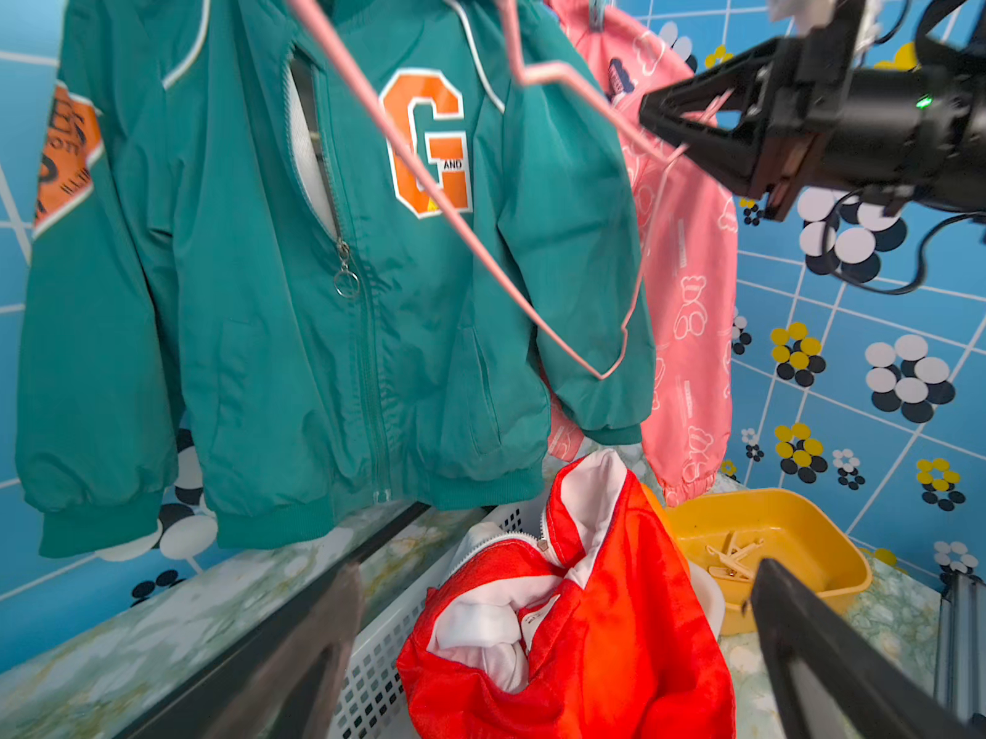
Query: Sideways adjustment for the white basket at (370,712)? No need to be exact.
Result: Left by 17 cm.
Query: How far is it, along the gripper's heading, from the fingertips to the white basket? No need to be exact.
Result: 14 cm.
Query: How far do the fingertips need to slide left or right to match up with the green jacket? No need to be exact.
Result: Left by 17 cm.
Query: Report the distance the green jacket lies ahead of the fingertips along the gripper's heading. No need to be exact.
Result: 26 cm.
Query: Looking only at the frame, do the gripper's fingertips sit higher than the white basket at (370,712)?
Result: Yes.
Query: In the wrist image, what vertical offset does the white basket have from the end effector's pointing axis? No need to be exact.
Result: Down by 37 cm.
